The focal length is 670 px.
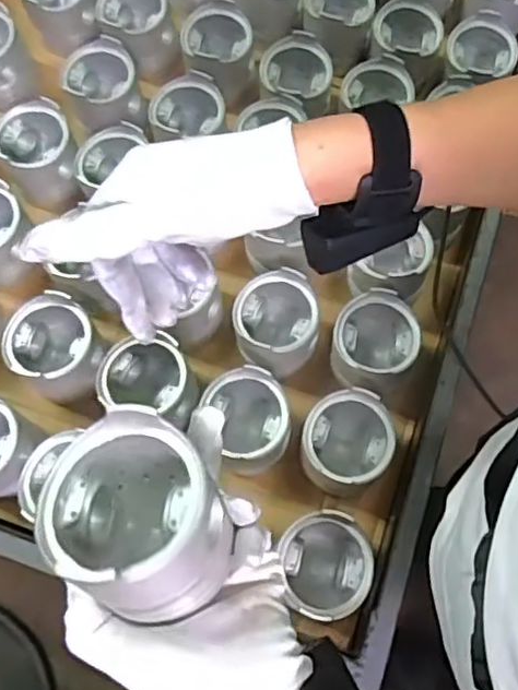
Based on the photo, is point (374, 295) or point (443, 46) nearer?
point (374, 295)

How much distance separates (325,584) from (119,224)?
41.4 centimetres

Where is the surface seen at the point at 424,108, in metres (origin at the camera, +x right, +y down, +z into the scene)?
(0.088, -0.126, 0.344)

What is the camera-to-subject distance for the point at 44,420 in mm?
716

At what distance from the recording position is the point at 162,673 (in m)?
0.353

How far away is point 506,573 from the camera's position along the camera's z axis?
346 mm

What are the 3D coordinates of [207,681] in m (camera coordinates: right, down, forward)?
(-0.026, 0.173, 0.352)

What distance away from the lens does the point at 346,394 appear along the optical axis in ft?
2.010

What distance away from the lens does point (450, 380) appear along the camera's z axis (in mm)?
639

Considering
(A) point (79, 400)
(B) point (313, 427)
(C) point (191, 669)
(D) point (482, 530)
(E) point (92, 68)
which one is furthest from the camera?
(E) point (92, 68)

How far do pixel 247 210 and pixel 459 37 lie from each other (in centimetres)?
59.7

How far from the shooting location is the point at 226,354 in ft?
2.438

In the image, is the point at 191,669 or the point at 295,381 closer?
the point at 191,669

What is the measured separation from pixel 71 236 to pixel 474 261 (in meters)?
0.444

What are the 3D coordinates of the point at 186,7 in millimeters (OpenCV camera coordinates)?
(-95, -445, 869)

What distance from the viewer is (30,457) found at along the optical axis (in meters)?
0.622

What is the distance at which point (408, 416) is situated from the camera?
0.684 meters

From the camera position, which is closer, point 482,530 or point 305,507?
point 482,530

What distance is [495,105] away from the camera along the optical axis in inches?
13.55

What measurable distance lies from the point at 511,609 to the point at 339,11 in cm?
71.5

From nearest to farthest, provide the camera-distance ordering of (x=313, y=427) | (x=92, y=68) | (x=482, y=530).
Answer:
(x=482, y=530) < (x=313, y=427) < (x=92, y=68)

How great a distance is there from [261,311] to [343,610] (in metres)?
0.295

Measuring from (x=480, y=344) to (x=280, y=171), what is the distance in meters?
1.116
